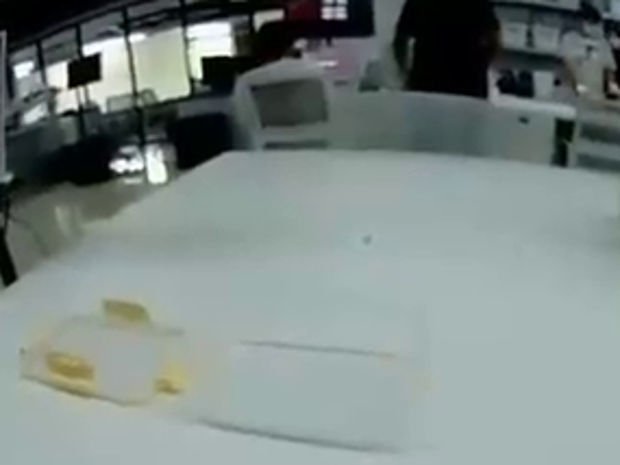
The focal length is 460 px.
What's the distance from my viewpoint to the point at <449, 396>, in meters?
Roughly 0.33 m.
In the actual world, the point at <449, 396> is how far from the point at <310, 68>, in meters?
Roughly 2.23 m.
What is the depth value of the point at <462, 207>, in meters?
Roughly 0.75 m.
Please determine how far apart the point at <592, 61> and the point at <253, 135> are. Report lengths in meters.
Roughly 3.35 m.
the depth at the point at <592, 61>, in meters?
Roughly 3.58 m.
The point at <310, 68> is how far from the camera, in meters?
Roughly 2.32 m.
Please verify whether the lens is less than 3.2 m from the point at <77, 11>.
Nope.
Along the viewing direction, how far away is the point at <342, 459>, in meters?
Roughly 0.28 m.
